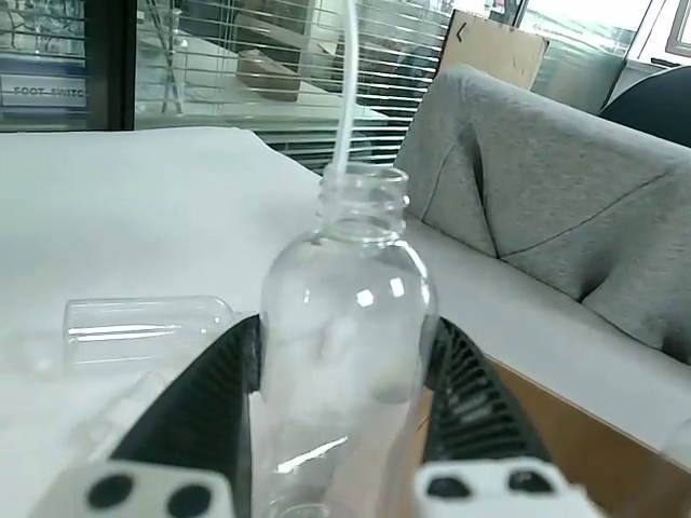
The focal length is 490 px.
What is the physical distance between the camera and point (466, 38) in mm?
1117

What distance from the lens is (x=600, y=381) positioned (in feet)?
1.247

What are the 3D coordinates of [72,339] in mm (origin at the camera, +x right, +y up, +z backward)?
(-169, -48, -294)

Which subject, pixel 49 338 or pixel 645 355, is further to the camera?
pixel 645 355

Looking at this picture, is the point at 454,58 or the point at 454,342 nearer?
the point at 454,342

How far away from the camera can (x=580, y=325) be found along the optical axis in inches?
17.23

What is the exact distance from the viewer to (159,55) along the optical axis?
0.705m

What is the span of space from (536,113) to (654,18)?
1.898 metres

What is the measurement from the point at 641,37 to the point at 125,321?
212.4 centimetres

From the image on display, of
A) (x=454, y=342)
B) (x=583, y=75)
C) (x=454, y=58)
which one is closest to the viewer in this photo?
(x=454, y=342)

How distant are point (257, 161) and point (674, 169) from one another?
0.454 meters

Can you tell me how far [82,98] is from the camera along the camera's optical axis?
2.122ft

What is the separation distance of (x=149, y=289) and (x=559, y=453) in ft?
0.951

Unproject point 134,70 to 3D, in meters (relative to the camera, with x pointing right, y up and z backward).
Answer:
(-0.291, 0.249, -0.646)

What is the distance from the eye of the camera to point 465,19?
1092 mm

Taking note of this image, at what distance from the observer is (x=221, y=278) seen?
38.3 cm

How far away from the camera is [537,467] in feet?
0.257
